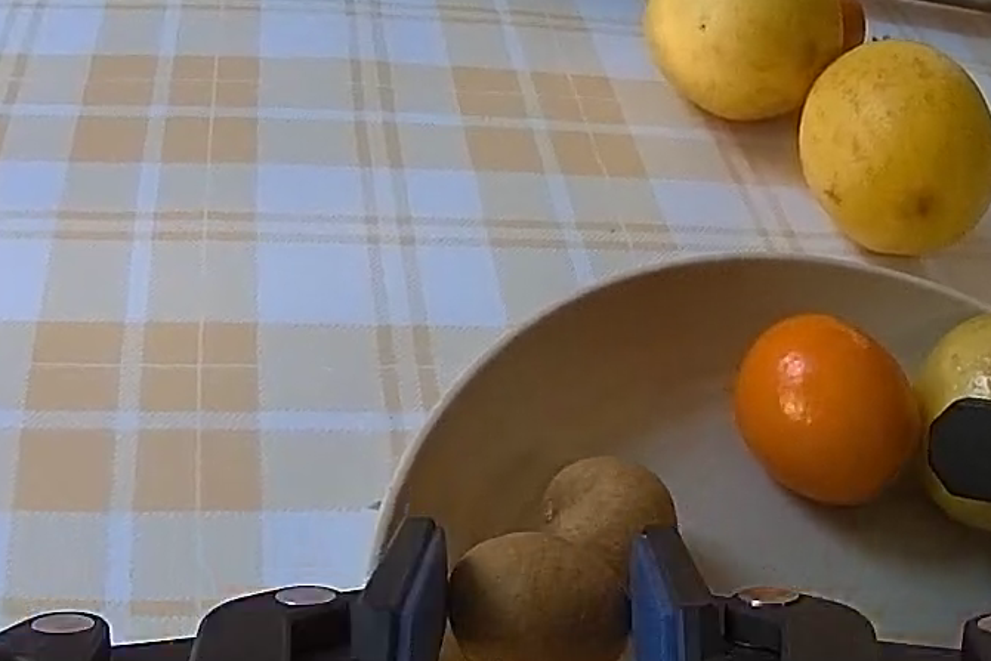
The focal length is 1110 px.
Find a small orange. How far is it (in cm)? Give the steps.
Location: (827, 408)
Opposite edges: (756, 341), (893, 478)
Apparent size = √((893 − 756)² + (478 − 341)²) = 194 px
Physical size ≈ 3.7 cm
Distance = focal length × physical size ÷ apparent size = 1110 × 3.7 ÷ 194 = 21.2 cm
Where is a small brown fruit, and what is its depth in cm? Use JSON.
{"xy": [531, 602], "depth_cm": 12.9}
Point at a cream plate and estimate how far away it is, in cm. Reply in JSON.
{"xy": [629, 368], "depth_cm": 21.1}
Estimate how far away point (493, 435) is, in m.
0.181
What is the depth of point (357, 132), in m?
0.279
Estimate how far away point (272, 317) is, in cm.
23.2
